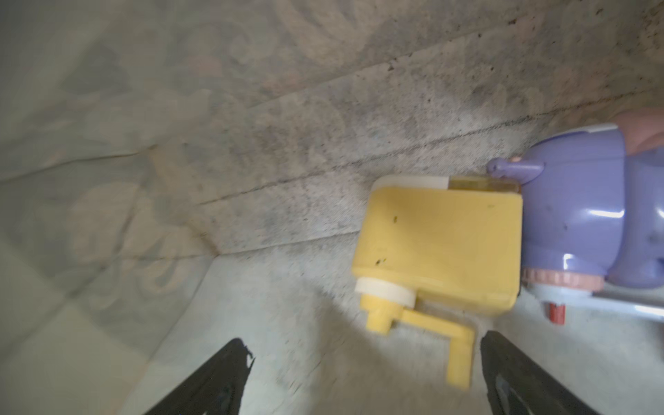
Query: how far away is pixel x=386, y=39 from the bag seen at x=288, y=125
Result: 9.2 cm
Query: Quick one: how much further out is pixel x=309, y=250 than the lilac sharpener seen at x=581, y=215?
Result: 8.0 cm
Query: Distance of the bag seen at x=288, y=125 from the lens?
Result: 19.2 cm
